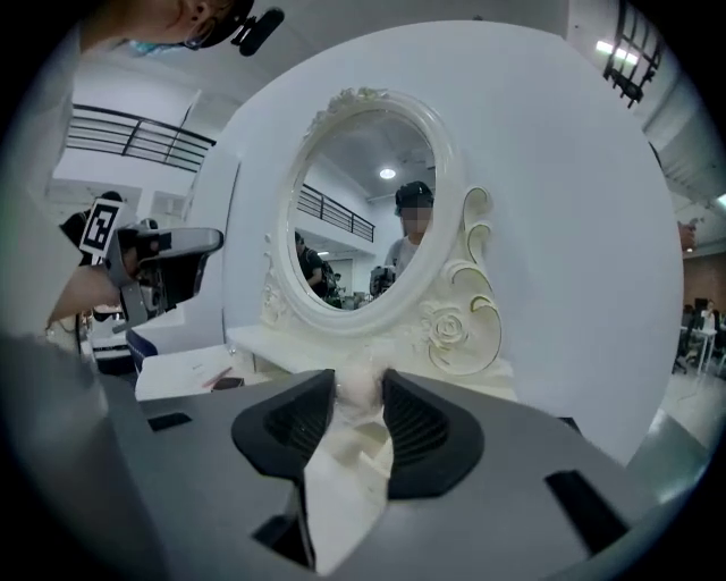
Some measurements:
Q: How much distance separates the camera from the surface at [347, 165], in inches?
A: In this image, the depth of the surface at [347, 165] is roughly 16.4 in.
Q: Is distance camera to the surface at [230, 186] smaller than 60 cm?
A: no
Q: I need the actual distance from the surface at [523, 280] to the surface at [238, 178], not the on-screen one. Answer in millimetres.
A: Going straight from the surface at [523, 280] to the surface at [238, 178] covers 1426 mm.
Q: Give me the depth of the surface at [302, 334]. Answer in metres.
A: From the viewpoint of this photo, the surface at [302, 334] is 0.437 m away.
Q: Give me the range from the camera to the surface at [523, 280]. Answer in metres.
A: The surface at [523, 280] sits 0.200 m from the camera.
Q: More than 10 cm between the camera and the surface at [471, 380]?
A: yes
